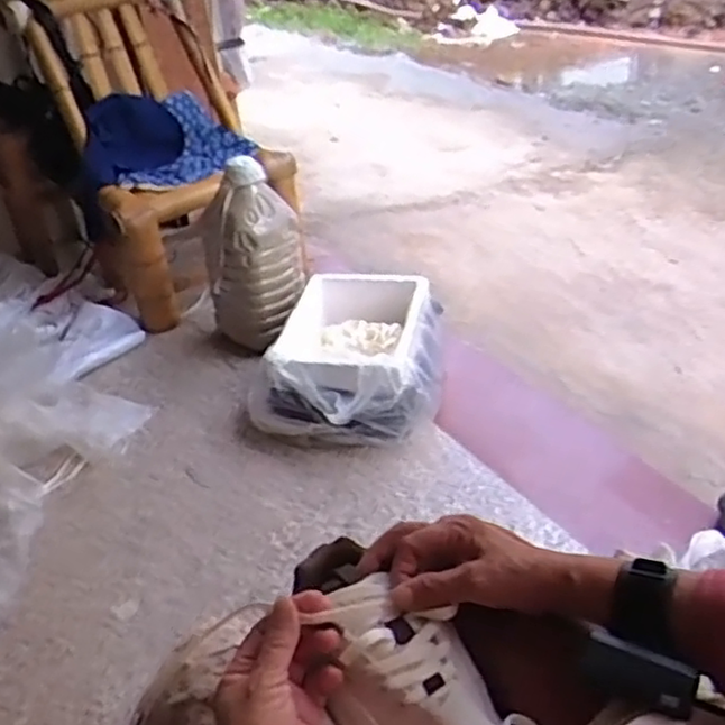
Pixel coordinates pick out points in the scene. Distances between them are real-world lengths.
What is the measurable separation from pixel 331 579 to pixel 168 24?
1833mm

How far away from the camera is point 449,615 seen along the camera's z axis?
55.0cm

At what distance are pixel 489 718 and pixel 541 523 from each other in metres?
0.782

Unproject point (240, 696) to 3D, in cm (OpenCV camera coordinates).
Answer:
(-7.3, 20.1, 46.7)

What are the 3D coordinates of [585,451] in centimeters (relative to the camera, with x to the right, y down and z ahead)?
(41.4, 16.6, 144.7)

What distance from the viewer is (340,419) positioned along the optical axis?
4.382ft

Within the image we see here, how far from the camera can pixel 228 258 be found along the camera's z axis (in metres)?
1.664

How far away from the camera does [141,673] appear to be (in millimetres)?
1067

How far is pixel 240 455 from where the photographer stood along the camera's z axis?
1.451 metres

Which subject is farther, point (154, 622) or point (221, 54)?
point (221, 54)

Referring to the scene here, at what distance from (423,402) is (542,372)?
0.439 metres

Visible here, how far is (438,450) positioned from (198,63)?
131.9cm

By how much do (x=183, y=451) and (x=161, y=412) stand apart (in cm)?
13.1

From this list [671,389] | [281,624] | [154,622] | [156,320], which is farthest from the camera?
[156,320]

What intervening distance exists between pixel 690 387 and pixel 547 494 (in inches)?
21.88

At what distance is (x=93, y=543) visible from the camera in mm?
1269

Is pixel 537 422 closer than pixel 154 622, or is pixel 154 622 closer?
pixel 154 622

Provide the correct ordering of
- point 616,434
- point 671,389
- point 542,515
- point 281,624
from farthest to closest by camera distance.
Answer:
point 671,389, point 616,434, point 542,515, point 281,624

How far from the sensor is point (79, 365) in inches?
66.64

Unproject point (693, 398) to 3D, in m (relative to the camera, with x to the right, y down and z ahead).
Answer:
(0.706, 0.078, 1.662)

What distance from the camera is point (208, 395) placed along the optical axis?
161.9 centimetres

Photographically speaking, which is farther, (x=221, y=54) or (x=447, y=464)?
(x=221, y=54)

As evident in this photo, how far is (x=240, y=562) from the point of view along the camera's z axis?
1211mm
